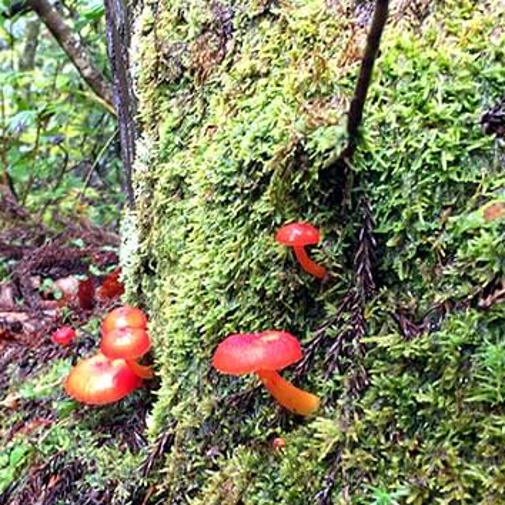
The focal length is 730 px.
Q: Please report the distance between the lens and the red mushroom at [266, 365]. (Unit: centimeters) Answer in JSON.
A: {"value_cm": 22}
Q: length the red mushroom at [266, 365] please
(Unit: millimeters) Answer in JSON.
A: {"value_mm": 36}
